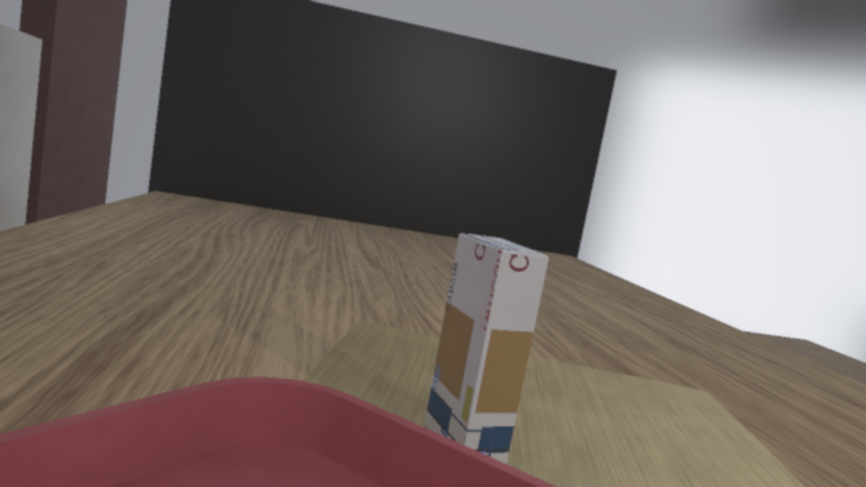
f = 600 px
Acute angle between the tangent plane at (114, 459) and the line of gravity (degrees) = 0
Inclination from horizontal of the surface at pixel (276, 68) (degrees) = 90
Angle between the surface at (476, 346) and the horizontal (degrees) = 89
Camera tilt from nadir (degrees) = 83
